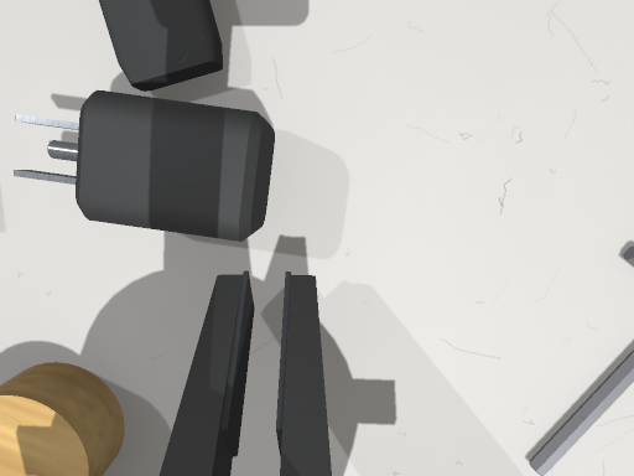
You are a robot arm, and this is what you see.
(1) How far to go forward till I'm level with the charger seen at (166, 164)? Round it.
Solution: Estimated 1cm.
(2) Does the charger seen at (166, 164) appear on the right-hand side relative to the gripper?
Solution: Nope.
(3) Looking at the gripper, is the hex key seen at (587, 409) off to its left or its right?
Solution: The answer is right.
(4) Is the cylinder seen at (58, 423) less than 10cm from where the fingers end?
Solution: Yep.
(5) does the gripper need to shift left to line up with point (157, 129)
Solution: Yep.
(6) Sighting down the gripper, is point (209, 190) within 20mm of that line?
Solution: Nope.
